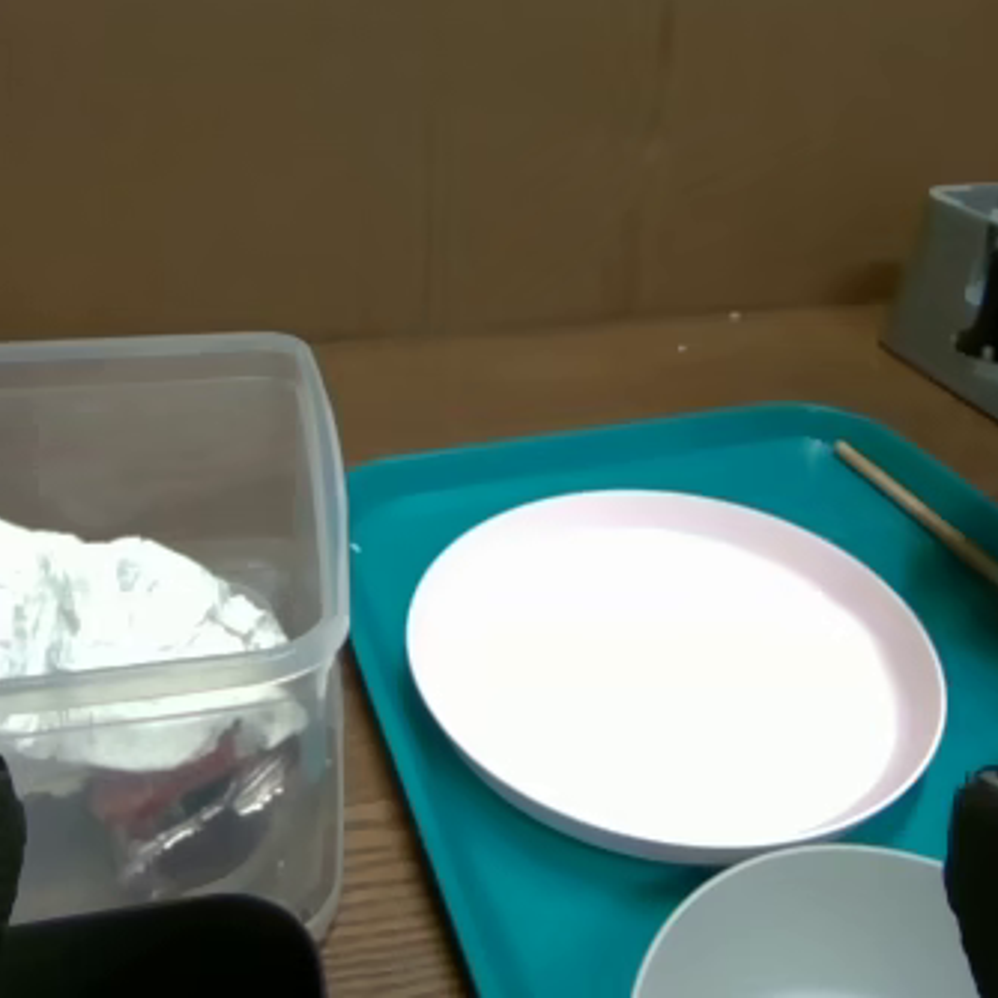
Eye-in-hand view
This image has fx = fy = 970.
Is the plate at <676, 670> to the gripper's left or to its right?
Answer: Hmm, right.
Robot, how far forward along the gripper's axis is the plate at <676, 670> from your fingertips? (in millimetres)
Answer: I'd say 216 millimeters.
